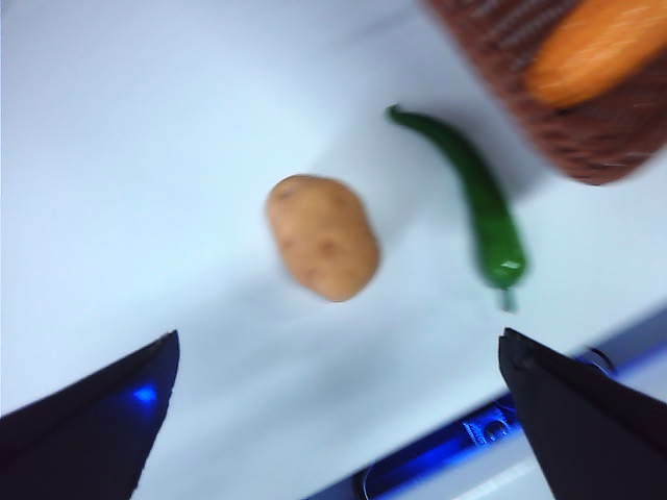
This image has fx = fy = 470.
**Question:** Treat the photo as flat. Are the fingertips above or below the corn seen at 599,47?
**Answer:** In the photo, the fingertips are below the corn seen at 599,47.

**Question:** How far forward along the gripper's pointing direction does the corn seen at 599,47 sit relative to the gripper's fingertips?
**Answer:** 16.1 cm or so.

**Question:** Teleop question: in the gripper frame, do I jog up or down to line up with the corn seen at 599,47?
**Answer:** Go up.

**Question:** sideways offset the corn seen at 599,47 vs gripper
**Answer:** Looks like 13.8 cm right.

